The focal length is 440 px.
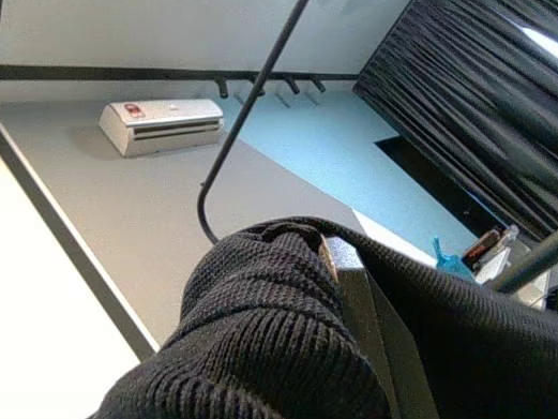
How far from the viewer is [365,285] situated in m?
0.084

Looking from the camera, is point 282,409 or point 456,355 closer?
point 282,409

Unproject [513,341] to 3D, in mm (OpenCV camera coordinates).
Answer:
(48, 27, 89)

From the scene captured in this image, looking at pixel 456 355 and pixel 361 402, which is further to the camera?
pixel 456 355

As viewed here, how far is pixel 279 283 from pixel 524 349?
5.6 centimetres

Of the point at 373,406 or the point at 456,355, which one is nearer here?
the point at 373,406

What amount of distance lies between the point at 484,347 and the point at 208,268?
6.0cm

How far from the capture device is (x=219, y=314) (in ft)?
0.217

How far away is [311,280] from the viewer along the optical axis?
7.5cm

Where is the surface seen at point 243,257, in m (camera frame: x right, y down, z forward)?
(-0.007, 0.009, 0.082)

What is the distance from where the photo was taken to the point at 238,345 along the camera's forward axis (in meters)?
0.059

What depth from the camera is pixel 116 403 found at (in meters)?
0.066

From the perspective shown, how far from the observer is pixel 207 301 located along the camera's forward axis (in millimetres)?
70

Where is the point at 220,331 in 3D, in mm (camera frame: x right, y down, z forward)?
(-8, 17, 62)

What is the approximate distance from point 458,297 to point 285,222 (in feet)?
0.141

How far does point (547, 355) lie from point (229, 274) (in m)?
0.068

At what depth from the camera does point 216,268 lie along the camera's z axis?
84 millimetres

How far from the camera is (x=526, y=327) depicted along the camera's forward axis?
3.51 inches

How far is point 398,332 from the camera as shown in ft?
0.281

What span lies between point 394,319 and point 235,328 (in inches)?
1.55
